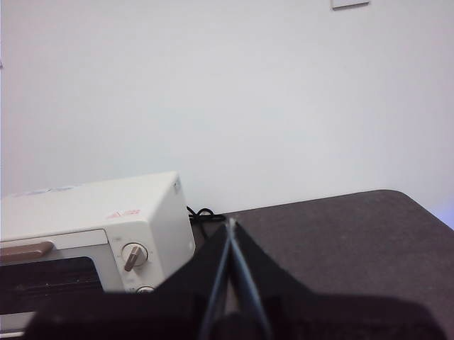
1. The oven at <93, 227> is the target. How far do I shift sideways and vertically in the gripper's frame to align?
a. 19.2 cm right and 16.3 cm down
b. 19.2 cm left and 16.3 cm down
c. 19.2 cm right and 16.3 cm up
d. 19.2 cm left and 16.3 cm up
b
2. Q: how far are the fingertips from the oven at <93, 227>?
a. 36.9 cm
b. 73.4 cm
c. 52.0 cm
a
